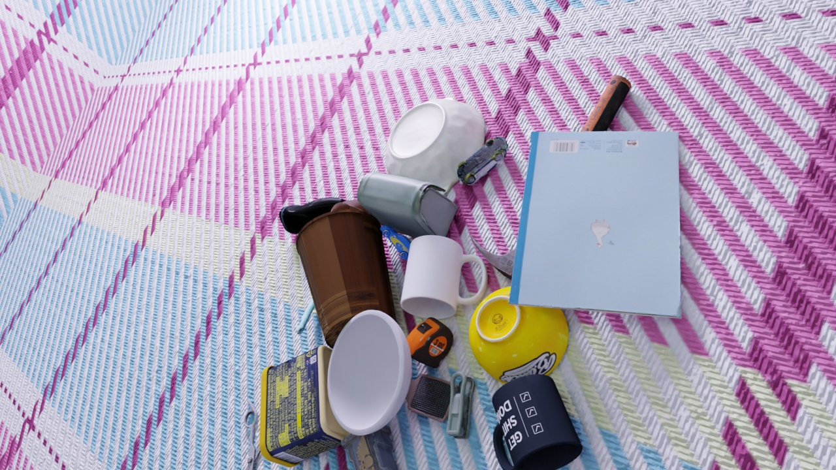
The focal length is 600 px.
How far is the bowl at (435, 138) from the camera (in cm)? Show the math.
Opposite edges: (451, 97), (421, 181)
Real size ≈ 14.4 cm
Apparent size = √((451 − 421)² + (181 − 97)²) = 89 px
Depth = focal length × real size ÷ apparent size = 600 × 14.4 ÷ 89 = 97.1 cm
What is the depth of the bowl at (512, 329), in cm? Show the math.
Opposite edges: (468, 334), (568, 334)
Real size ≈ 11.7 cm
Apparent size = 568 − 468 = 100 px
Depth = focal length × real size ÷ apparent size = 600 × 11.7 ÷ 100 = 70.2 cm
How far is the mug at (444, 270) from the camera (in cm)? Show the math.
Opposite edges: (403, 280), (487, 280)
Real size ≈ 11.3 cm
Apparent size = 487 − 403 = 84 px
Depth = focal length × real size ÷ apparent size = 600 × 11.3 ÷ 84 = 80.7 cm
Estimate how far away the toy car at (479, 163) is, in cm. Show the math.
Opposite edges: (459, 180), (506, 140)
Real size ≈ 9.1 cm
Apparent size = √((506 − 459)² + (180 − 140)²) = 62 px
Depth = focal length × real size ÷ apparent size = 600 × 9.1 ÷ 62 = 88.1 cm
